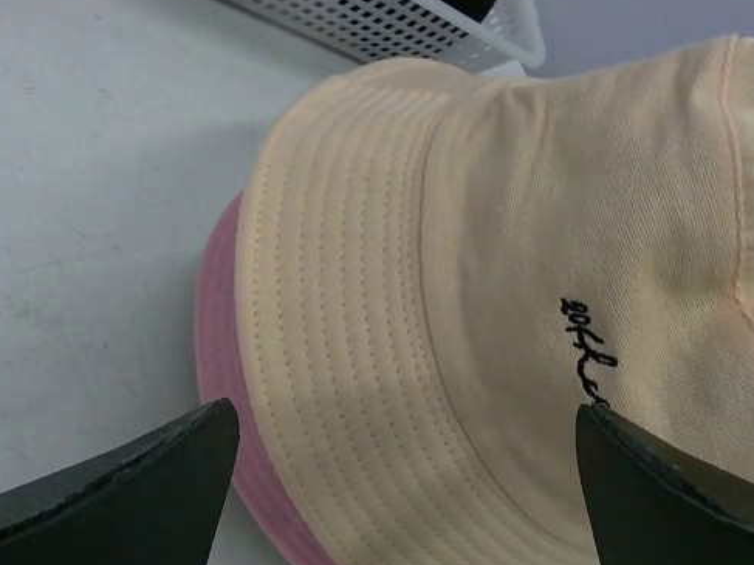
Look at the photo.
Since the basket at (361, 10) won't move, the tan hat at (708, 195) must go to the left in the image to meet it.
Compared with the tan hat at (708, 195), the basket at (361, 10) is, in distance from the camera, farther.
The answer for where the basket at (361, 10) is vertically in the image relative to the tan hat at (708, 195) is up.
